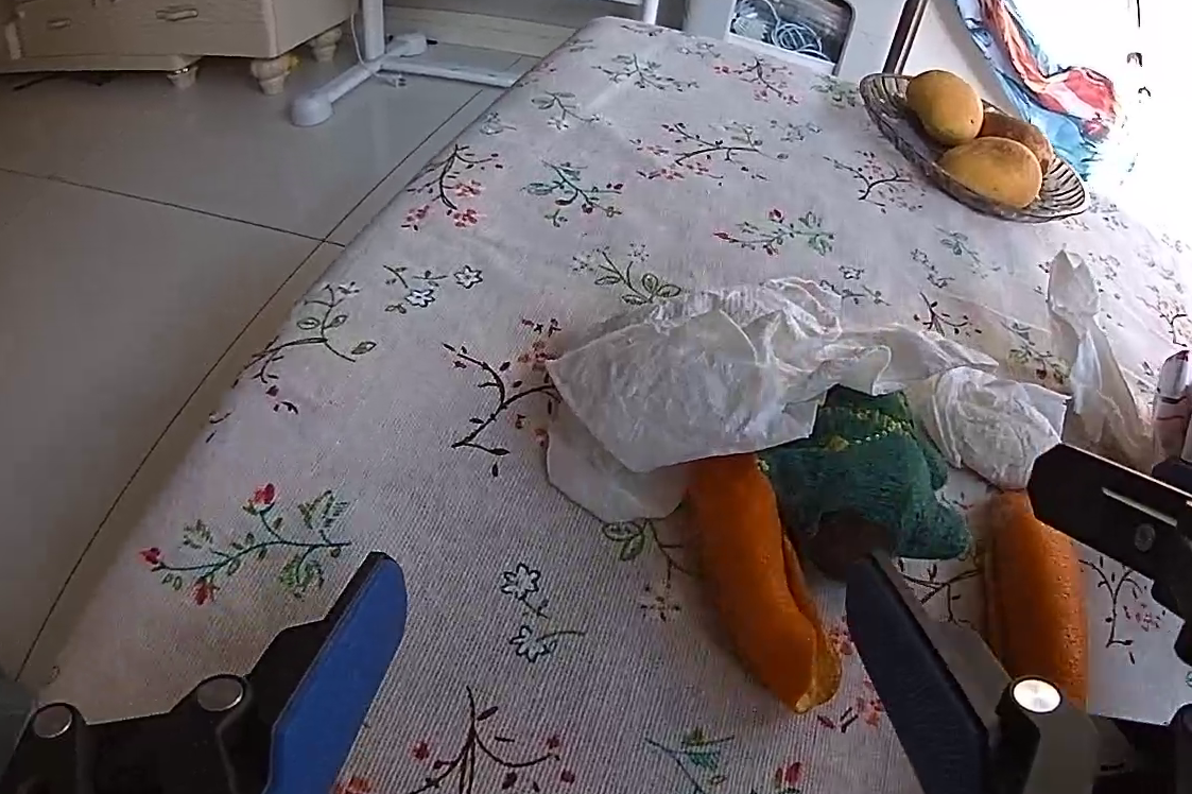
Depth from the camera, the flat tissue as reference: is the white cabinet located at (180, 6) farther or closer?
Farther
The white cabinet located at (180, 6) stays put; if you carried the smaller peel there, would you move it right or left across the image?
Left
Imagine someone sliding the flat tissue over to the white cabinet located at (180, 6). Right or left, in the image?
Left
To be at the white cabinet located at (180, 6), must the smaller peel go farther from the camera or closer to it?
Farther
